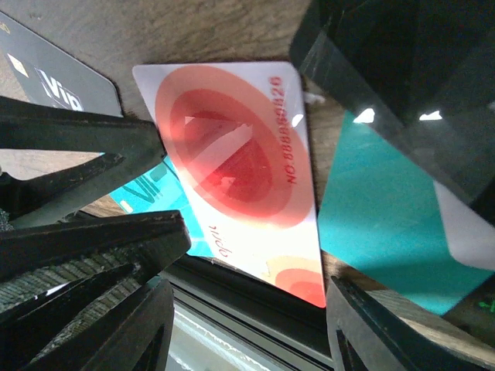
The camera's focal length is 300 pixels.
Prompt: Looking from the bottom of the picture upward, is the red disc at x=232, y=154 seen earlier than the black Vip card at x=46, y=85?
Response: yes

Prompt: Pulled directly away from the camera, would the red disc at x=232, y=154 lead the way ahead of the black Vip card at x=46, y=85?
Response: no

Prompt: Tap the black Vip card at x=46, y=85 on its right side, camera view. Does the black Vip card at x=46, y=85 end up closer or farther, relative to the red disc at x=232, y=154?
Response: farther

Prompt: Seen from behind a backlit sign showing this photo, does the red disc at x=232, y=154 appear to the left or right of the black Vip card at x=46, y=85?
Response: left

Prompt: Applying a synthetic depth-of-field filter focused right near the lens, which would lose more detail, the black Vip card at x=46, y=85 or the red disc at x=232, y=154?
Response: the black Vip card

